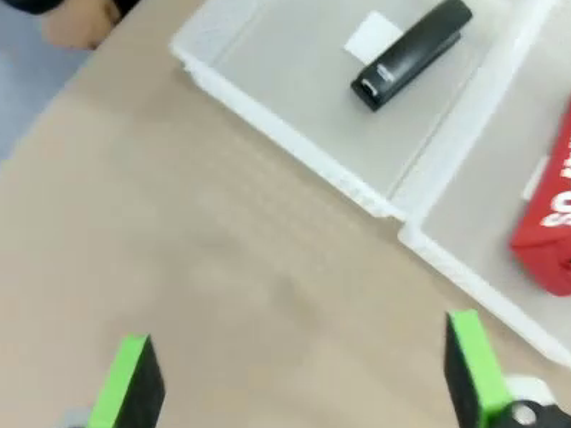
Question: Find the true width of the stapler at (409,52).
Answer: Approximately 0.034 meters.

